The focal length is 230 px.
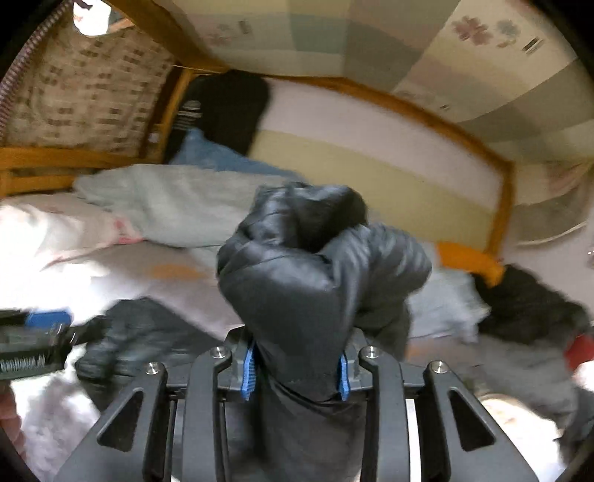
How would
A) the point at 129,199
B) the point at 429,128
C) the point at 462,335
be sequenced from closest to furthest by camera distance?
the point at 462,335 < the point at 129,199 < the point at 429,128

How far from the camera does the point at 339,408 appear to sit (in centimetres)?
9.2

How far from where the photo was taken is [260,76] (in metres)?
0.89

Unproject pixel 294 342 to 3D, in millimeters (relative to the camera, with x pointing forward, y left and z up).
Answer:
(80, 0, -34)

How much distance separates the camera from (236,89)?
0.89 m

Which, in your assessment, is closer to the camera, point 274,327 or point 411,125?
point 274,327

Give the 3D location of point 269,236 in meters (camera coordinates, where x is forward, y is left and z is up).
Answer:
(0.091, 0.010, 0.006)

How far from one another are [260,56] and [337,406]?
1.09 meters

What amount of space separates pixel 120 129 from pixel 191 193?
0.58 metres

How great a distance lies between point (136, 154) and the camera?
885 mm

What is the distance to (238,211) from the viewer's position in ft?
2.15

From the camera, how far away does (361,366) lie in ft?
0.25

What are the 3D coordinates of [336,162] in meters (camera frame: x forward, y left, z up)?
(1.012, -0.193, 0.414)

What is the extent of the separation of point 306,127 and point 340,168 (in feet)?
0.85

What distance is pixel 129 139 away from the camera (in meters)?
0.79

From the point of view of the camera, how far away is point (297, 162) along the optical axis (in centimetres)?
102.7

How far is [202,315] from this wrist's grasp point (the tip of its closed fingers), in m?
0.35

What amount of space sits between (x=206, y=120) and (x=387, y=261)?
1.17 metres

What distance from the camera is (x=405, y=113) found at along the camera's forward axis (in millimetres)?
889

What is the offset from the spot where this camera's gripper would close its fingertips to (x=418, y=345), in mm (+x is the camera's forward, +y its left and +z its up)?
(381, -324, -213)

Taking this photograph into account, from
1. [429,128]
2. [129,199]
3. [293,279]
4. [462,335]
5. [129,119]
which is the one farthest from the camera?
[429,128]

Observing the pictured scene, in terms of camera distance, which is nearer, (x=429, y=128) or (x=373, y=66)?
(x=373, y=66)

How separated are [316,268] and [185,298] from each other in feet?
1.46

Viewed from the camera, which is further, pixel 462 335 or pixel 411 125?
pixel 411 125

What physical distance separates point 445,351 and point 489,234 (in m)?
0.97

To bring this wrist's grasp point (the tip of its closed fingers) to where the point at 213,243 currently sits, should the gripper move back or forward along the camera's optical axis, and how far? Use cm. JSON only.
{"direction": "forward", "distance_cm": 50.1}

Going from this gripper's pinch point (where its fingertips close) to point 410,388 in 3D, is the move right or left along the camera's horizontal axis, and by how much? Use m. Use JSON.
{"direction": "right", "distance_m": 0.040}
